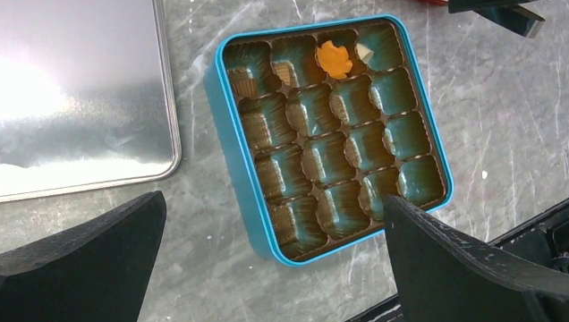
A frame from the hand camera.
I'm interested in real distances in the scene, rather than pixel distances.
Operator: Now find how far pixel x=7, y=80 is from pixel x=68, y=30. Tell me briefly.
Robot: ~0.058 metres
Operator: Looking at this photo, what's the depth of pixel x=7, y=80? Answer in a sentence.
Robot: The depth is 0.283 metres.
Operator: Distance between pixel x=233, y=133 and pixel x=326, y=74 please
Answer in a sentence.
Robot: The distance is about 0.109 metres.
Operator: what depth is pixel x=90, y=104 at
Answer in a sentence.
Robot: Its depth is about 0.301 metres.
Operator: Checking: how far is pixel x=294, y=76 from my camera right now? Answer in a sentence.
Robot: The camera is 0.351 metres from pixel x=294, y=76.
